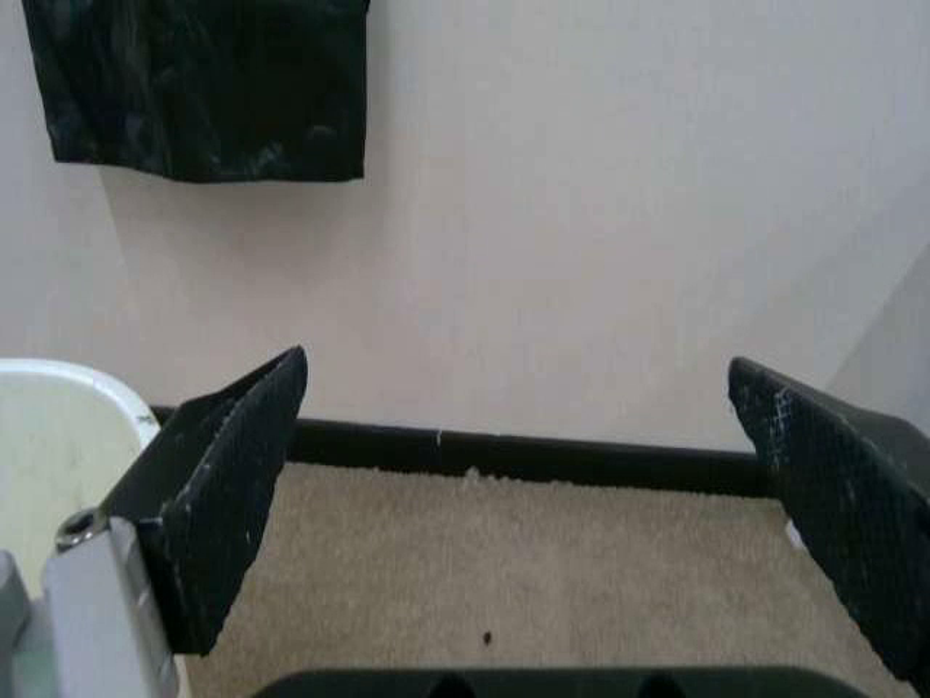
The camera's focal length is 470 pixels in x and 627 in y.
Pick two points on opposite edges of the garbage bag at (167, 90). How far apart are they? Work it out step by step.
Physical size ≈ 30.8 cm
Opposite edges: (41, 90), (365, 90)
Apparent size = 365 − 41 = 324 px
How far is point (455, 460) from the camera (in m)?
0.608
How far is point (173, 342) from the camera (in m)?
0.578
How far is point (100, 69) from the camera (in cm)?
41.2
